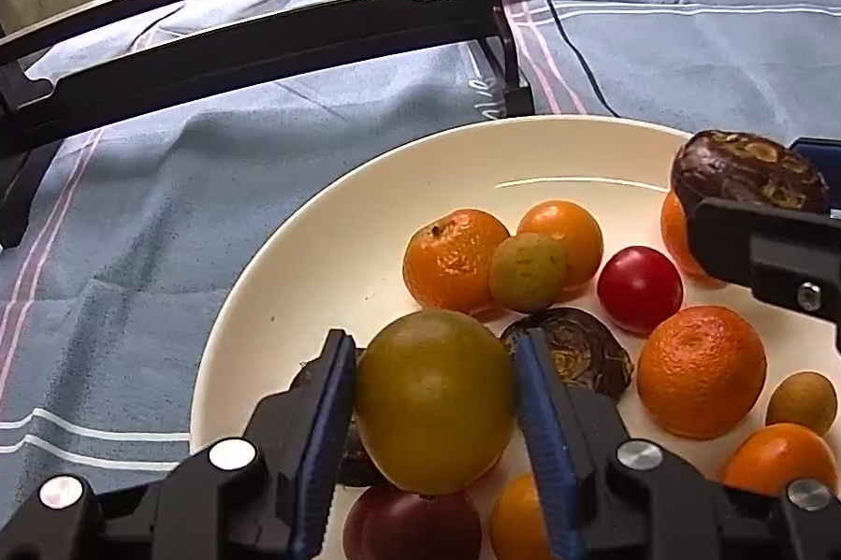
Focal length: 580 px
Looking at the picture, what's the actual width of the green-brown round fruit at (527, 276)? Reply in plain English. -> The green-brown round fruit at (527, 276): about 2.6 cm.
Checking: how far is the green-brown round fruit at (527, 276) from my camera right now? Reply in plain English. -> Close to 18.8 cm.
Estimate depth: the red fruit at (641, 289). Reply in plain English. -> 19.4 cm.
